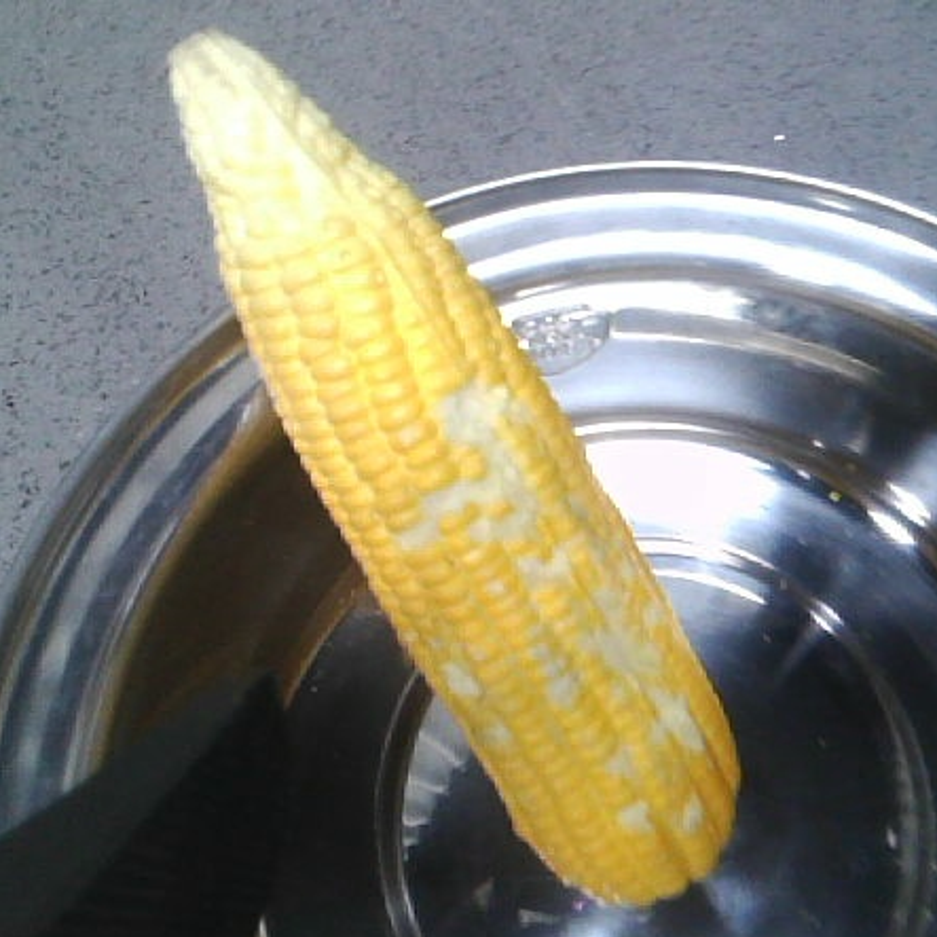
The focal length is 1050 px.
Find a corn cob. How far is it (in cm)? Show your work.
Location: (515, 582)
Endpoints: (337, 519), (551, 399)
Size in pixels = sqrt((551 - 337)**2 + (519 - 399)**2) = 245 px
True size ~ 4.4 cm
Depth = focal length * true size / size in pixels = 1050 * 4.4 / 245 = 18.9 cm
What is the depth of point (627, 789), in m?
0.203
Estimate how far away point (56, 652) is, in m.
0.189
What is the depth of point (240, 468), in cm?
21.1
